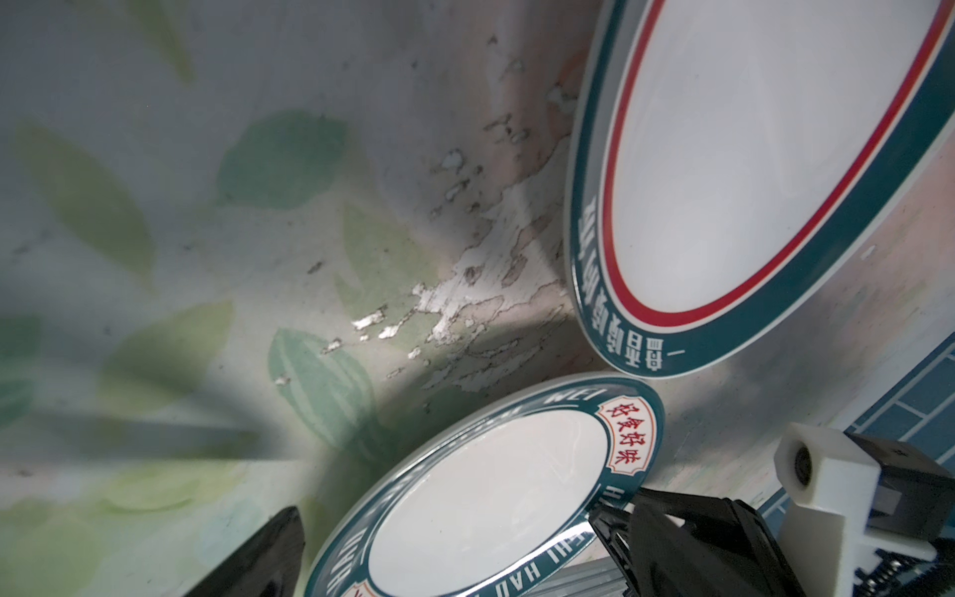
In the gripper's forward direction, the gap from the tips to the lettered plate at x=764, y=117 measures 7 centimeters.
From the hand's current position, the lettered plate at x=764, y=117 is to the right.
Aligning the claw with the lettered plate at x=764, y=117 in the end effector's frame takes 10 centimeters to the right and 10 centimeters up.
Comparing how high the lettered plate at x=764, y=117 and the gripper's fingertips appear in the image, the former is higher.
